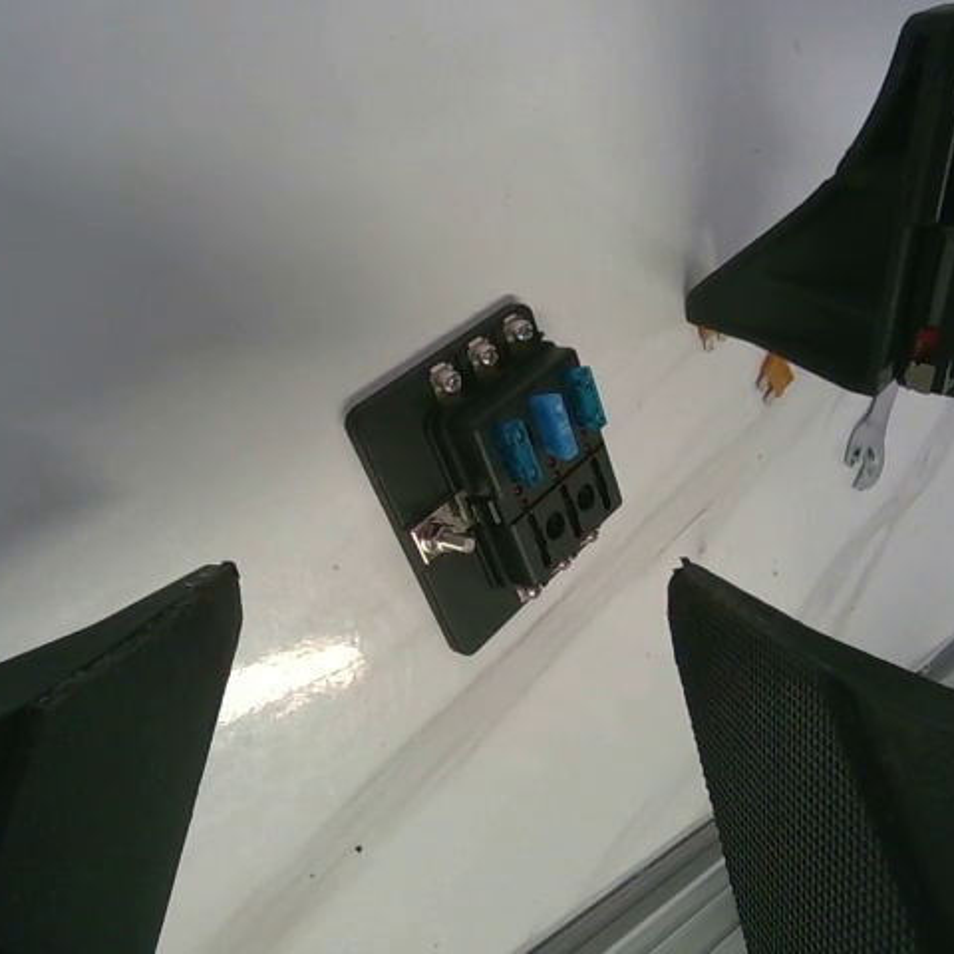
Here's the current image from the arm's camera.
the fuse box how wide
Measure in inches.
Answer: 2.7 inches
